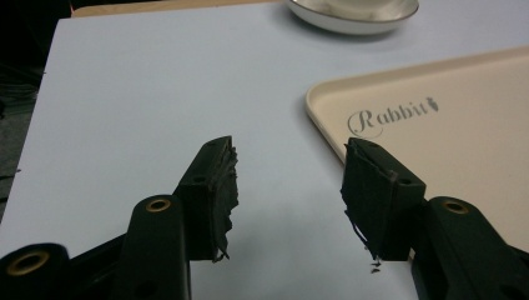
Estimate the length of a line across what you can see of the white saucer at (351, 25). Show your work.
True size ≈ 12.7 cm
Edges: (301, 17), (408, 17)
Apparent size = 408 - 301 = 107 px
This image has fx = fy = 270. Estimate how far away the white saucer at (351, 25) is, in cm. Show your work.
Depth = focal length * true size / apparent size = 270 * 12.7 / 107 = 32.0 cm
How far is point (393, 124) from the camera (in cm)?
23.3
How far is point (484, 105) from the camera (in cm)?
26.0
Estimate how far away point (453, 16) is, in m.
0.414
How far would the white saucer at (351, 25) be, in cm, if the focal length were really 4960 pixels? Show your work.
Depth = focal length * true size / apparent size = 4960 * 12.7 / 107 = 588.7 cm
